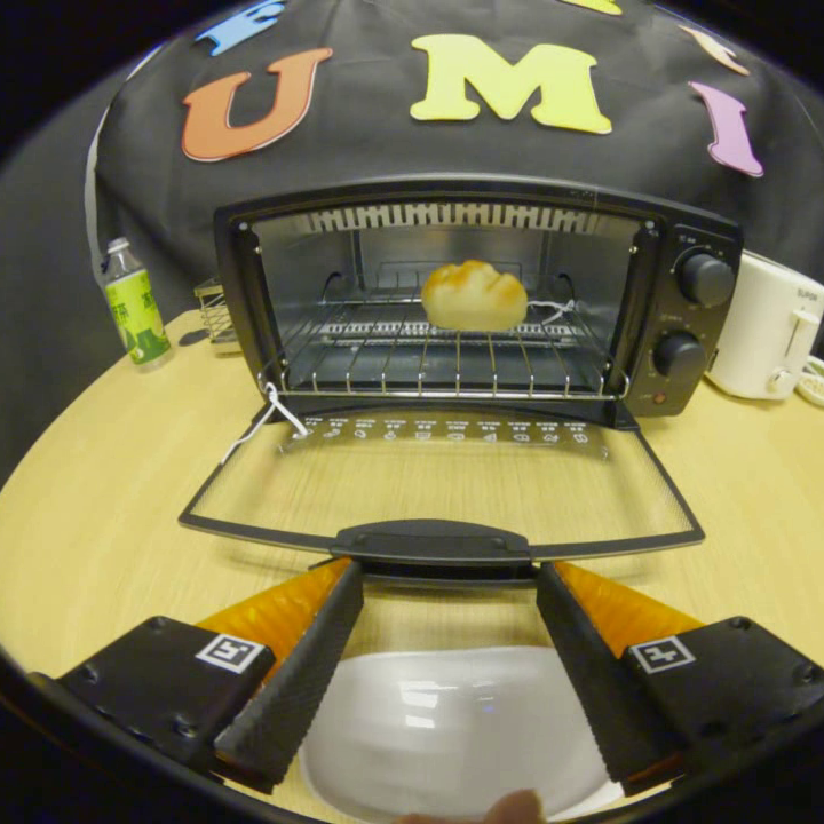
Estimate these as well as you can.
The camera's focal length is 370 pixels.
For a 3 cm opening, is the golden bread roll near (475, 295) narrow enough? (Y/N)
N

The golden bread roll near (475, 295) and the black toaster oven near (687, 298): distance, in cm? Digits only.
13.6

What's the range from the camera to the golden bread roll near (475, 295), in cm? Digits only.
22.1

